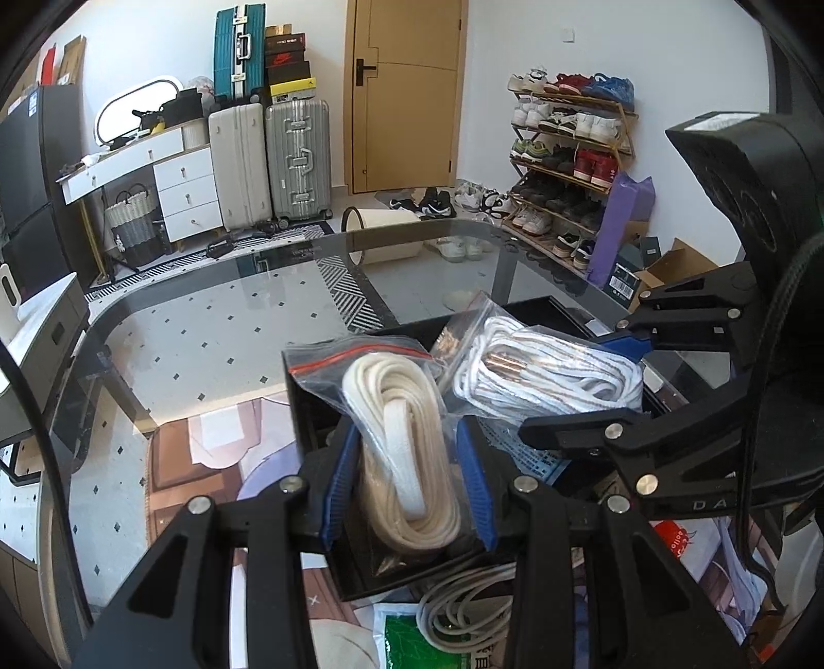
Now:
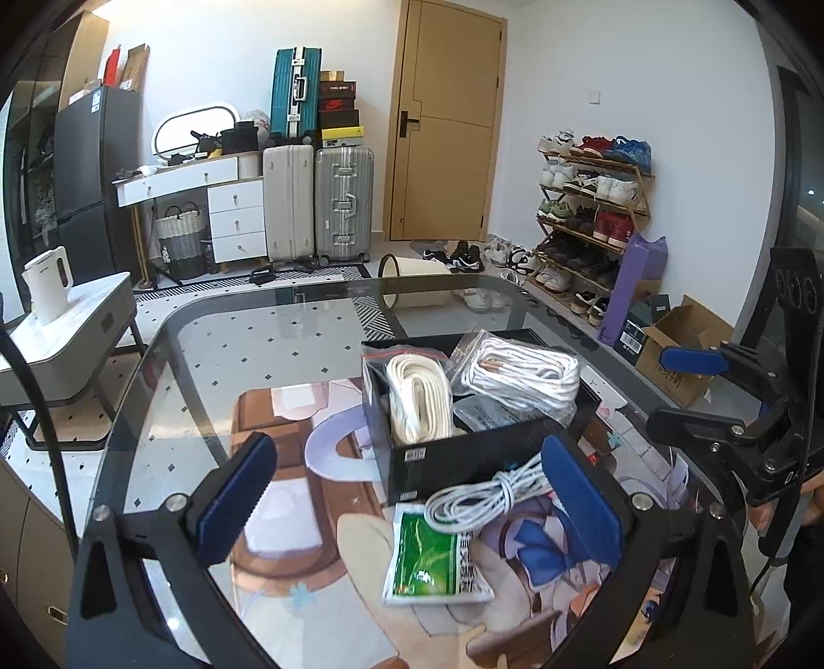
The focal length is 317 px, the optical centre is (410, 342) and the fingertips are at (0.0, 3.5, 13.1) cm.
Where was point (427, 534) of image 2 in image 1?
[426, 650]
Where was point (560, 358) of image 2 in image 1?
[617, 364]
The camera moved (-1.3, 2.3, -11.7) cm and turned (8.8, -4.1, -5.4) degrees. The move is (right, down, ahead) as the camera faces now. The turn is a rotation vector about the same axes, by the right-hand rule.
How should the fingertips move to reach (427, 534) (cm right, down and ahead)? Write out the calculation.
In image 1: (426, 650)
Lens distortion: too large to triangulate
Depth ≈ 18.5 cm
Right of the camera ≈ 1.2 cm
Down from the camera ≈ 12.9 cm
Offset = (right, down, depth) − fingertips = (1.2, 12.9, 18.5) − (0.0, 3.5, 13.1) = (1.2, 9.4, 5.4) cm
Would closing now pinch that exact spot? no
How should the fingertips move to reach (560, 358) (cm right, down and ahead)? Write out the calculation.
In image 1: (617, 364)
Lens distortion: too large to triangulate
Depth ≈ 23.0 cm
Right of the camera ≈ 11.8 cm
Down from the camera ≈ 1.3 cm
Offset = (right, down, depth) − fingertips = (11.8, 1.3, 23.0) − (0.0, 3.5, 13.1) = (11.8, -2.2, 9.9) cm
Would closing now pinch that exact spot? no
